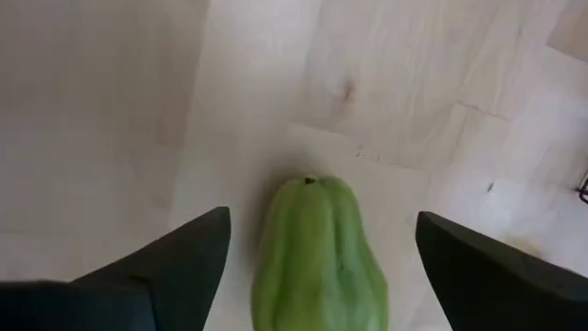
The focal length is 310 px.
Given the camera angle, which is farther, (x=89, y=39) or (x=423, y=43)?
(x=423, y=43)

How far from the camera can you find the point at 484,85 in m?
0.18

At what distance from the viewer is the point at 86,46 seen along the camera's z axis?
0.12m

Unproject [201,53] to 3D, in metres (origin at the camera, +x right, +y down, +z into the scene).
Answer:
(-0.040, -0.048, 0.134)

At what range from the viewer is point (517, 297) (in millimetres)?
64

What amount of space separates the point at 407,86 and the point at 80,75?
0.500ft

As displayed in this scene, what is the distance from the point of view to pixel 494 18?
0.543 ft

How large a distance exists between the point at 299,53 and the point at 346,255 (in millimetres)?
94

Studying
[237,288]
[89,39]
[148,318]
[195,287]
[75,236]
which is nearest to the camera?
[148,318]

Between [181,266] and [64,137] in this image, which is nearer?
[181,266]

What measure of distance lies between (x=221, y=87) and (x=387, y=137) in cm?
9.3

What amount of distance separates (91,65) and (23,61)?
0.02 m

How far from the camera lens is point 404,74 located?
16.2cm

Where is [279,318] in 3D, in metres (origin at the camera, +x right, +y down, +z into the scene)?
(-0.006, 0.066, 0.132)

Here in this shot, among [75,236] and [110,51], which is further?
[75,236]

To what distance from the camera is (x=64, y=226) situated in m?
0.14

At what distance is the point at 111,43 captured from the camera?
4.87 inches

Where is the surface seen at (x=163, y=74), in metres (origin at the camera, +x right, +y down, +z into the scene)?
(-0.056, -0.039, 0.132)

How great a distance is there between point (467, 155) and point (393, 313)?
0.13 metres

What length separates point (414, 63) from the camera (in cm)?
16.2

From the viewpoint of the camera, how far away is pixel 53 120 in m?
0.13

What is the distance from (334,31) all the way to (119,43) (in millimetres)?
93

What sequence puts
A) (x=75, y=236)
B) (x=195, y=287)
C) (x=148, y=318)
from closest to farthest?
(x=148, y=318) < (x=195, y=287) < (x=75, y=236)
